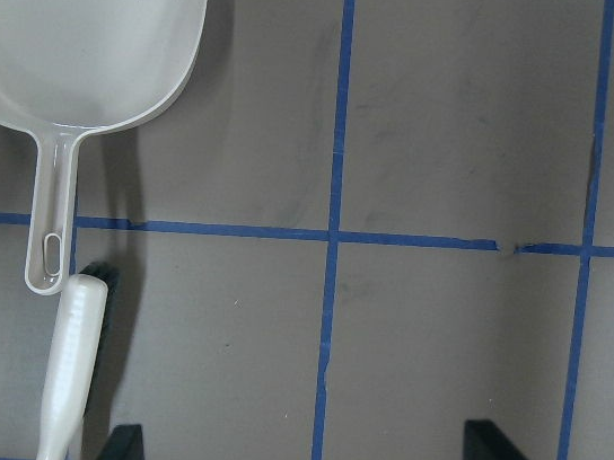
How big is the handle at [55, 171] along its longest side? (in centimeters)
13.0 centimetres
